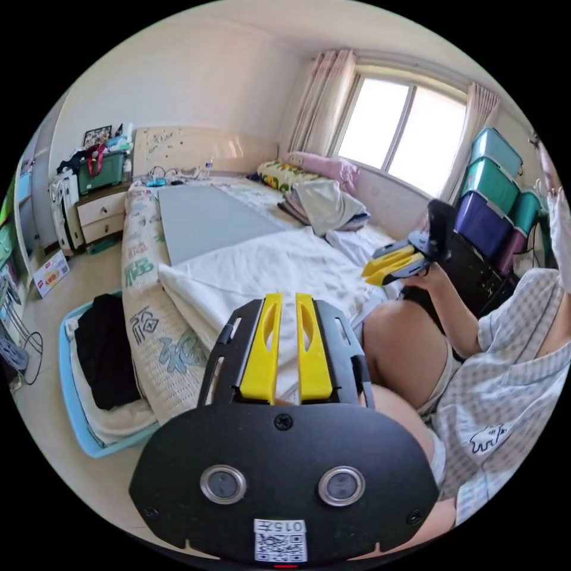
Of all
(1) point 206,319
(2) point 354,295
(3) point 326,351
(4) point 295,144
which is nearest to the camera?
(3) point 326,351

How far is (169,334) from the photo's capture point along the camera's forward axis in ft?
0.801

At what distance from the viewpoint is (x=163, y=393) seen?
0.589 ft

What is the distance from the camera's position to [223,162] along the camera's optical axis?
1.715 meters

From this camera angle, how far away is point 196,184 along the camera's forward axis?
115.6cm

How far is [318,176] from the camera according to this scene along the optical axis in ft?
4.617

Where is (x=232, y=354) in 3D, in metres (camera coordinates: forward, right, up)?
(0.074, -0.027, -0.031)

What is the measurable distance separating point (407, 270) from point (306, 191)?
830 millimetres

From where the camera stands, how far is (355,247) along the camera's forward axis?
665mm

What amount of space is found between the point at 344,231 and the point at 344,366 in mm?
846

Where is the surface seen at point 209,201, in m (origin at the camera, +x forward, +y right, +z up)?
(0.811, -0.450, 0.510)

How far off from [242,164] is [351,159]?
1498 mm

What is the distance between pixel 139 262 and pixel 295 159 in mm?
1898

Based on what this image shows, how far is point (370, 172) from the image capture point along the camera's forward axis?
1.483 meters

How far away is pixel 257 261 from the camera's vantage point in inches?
16.37

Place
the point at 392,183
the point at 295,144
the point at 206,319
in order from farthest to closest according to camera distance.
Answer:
the point at 295,144
the point at 392,183
the point at 206,319

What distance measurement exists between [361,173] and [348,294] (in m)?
1.902

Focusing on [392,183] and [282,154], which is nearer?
[392,183]

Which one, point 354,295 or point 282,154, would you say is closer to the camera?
point 354,295

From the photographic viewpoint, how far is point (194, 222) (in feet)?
1.876

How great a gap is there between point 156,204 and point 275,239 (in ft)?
2.592

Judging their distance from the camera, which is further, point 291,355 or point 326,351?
point 291,355

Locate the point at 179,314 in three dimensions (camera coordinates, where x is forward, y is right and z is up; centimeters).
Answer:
(27.8, -20.6, -4.6)
